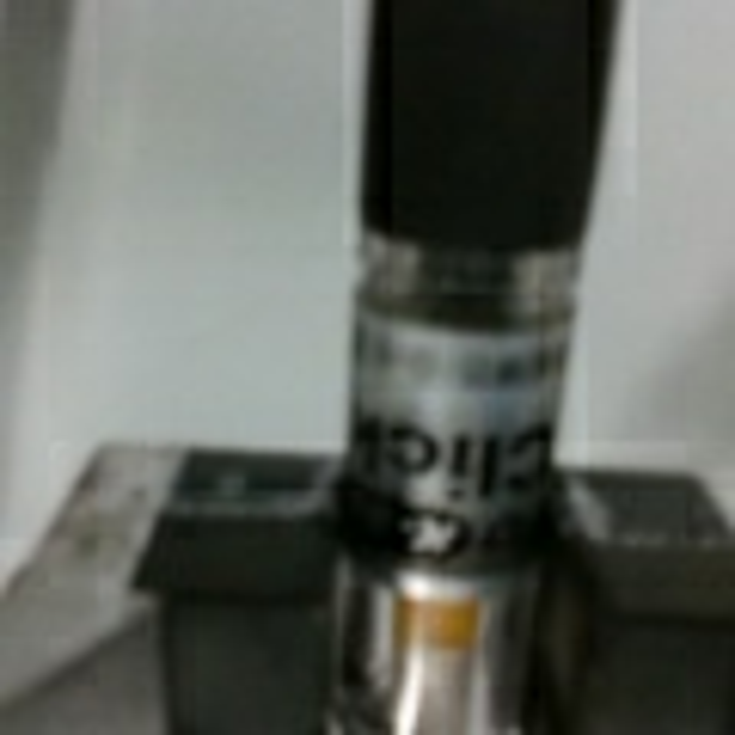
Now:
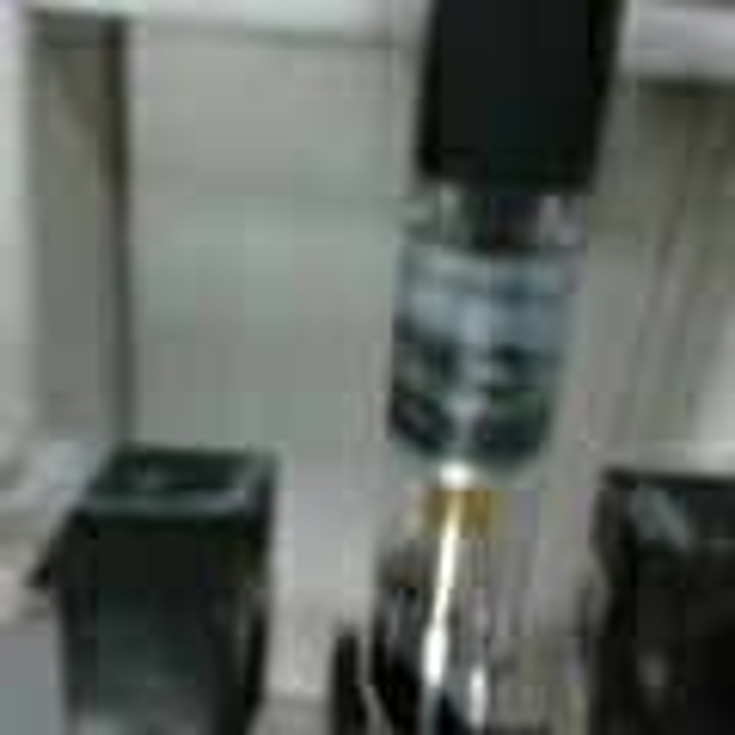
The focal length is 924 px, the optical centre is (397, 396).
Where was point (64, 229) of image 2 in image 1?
out of view
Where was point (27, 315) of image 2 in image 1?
out of view
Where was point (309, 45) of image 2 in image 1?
out of view
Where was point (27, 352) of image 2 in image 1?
out of view
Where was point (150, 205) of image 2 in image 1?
out of view
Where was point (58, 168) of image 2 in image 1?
out of view
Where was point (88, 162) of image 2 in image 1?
out of view
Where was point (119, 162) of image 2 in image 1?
out of view
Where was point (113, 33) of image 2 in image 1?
out of view
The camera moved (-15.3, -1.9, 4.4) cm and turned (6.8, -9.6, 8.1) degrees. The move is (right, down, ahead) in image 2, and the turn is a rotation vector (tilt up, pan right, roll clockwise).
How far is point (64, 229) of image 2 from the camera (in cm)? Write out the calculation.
Same point in image 1: out of view, so can't triangulate
Depth by eye ≈ 7.9 cm
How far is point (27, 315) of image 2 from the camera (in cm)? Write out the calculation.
Same point in image 1: out of view, so can't triangulate
Depth by eye ≈ 7.6 cm
